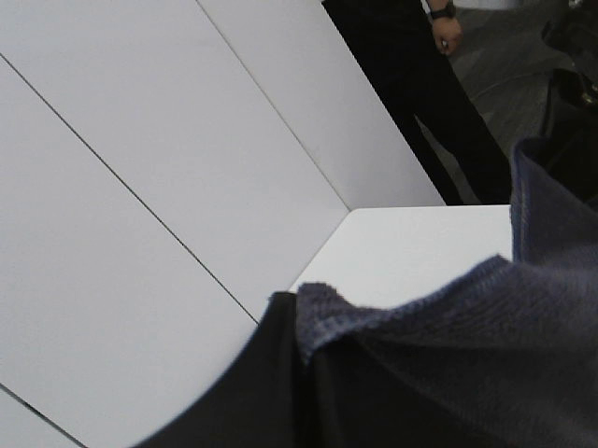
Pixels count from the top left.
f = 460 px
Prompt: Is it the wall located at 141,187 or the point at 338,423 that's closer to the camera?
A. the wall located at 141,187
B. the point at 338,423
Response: B.

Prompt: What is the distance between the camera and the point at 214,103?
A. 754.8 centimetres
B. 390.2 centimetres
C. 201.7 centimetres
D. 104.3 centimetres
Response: D.

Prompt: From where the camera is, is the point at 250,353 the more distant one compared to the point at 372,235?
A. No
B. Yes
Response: A.

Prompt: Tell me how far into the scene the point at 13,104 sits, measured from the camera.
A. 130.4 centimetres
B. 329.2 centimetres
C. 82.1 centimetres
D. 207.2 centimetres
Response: C.

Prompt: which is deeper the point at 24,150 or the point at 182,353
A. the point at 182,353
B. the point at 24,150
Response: A.

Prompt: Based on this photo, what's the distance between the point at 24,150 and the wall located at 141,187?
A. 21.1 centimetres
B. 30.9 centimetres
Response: A.

